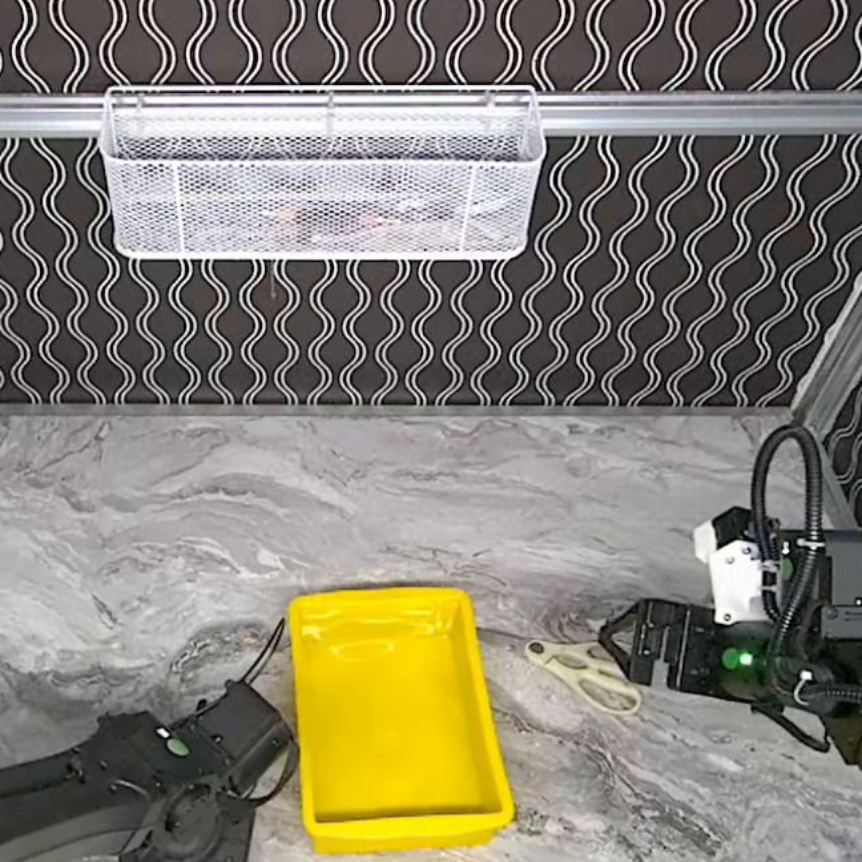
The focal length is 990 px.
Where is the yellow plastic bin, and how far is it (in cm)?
(399, 736), 94.0 cm
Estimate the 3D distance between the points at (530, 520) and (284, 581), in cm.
29.4
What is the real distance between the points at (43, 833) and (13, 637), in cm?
52.7
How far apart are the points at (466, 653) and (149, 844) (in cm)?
40.5
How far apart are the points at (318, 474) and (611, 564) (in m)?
0.345
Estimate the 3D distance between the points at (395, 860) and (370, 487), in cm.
43.8
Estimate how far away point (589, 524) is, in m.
1.125
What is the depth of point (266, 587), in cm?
107.4
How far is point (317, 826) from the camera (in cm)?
83.2
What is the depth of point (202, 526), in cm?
112.3
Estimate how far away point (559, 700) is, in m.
0.985
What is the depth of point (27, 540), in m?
1.108
